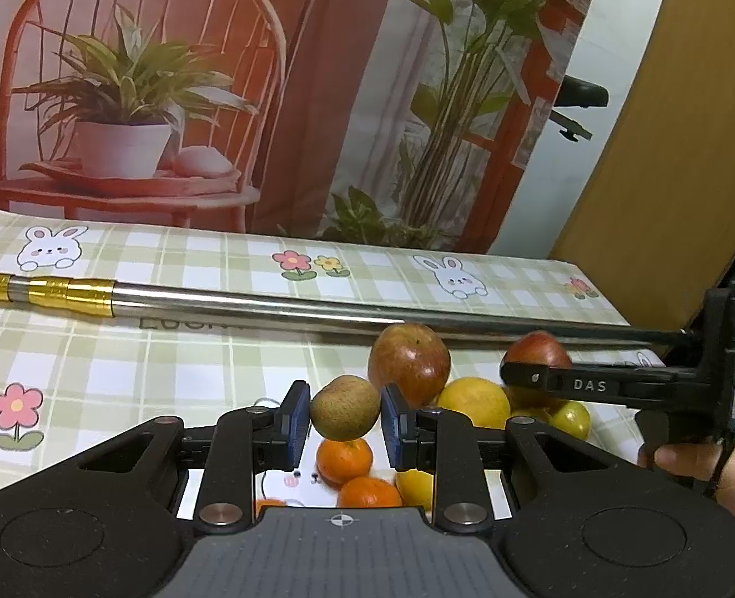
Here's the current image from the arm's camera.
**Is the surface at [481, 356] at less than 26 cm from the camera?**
no

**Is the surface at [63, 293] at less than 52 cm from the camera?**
yes

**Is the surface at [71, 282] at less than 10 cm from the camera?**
no

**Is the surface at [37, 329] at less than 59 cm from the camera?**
yes

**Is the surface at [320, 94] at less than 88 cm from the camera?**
yes

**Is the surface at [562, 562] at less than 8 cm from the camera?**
yes

